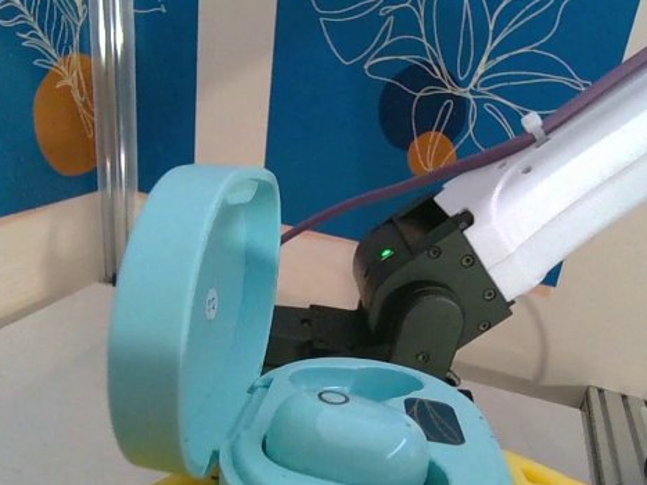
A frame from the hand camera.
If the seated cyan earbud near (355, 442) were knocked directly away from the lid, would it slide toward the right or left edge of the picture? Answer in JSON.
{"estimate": "right"}
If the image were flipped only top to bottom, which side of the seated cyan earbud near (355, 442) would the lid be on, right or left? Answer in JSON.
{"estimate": "left"}
